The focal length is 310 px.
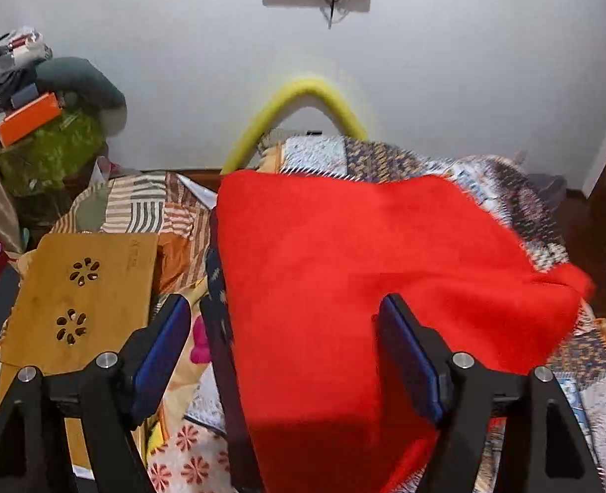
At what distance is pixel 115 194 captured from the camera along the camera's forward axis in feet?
2.453

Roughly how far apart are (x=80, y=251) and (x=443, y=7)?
4.878 ft

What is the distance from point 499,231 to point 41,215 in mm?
1708

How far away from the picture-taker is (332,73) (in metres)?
1.102

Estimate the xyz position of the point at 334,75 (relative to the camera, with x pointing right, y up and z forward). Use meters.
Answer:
(0.138, 0.697, 1.112)

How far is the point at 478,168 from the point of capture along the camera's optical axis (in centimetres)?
62.8

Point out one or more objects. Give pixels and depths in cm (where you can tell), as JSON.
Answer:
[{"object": "large red garment", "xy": [364, 286], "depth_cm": 14.7}, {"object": "yellow tube", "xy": [301, 88], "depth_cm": 112.4}, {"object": "wooden lap desk", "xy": [85, 291], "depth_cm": 50.2}, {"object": "patchwork bedspread", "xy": [582, 361]}]

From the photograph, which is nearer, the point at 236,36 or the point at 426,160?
the point at 426,160

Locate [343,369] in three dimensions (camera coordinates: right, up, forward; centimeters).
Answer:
(1.7, -5.0, 11.6)

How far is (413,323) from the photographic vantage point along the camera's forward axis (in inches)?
3.73

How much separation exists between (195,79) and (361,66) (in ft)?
2.298

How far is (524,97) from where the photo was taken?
1.106 metres

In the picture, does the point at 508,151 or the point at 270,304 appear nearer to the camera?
the point at 270,304

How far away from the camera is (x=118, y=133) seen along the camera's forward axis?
122.8 cm

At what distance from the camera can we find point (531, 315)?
13.7 cm

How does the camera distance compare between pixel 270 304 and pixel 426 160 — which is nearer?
pixel 270 304

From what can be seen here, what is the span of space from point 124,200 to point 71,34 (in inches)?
37.73

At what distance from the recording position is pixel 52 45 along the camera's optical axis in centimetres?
80.6
